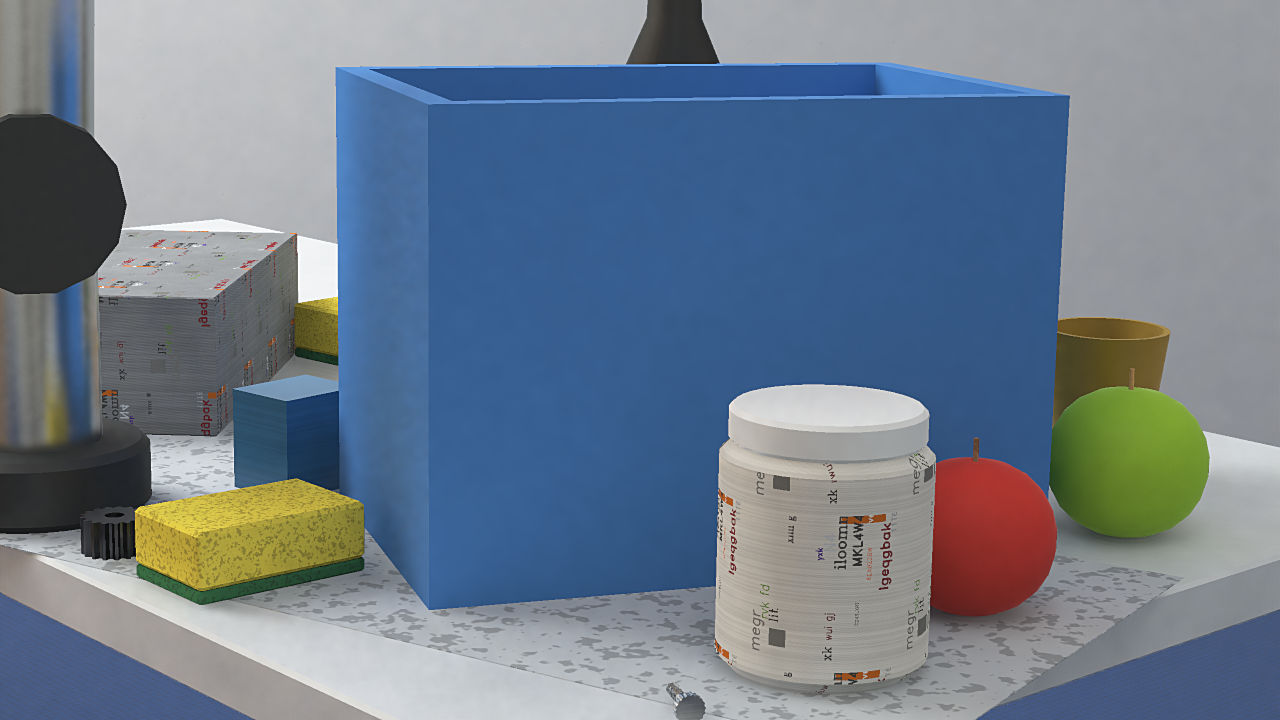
Q: How far apart are the bolt seen at [686, 703] and the block seen at [287, 432] in real space, point to point? [mm] Reply in plain English.
A: approx 371 mm
Q: Check which of the bolt seen at [686, 703] and the block seen at [287, 432] is farther from the camera. Reply in plain English.
A: Farther: the block
Q: Between the spot at pixel [1088, 313] and the jar seen at [825, 538], which is at greater depth? Reply in plain English.
A: The spot at pixel [1088, 313] is the more distant one.
Q: How far is the sponge seen at [249, 540] from where the picture was taken? [mm] Reply in plain English.
A: 1020 mm.
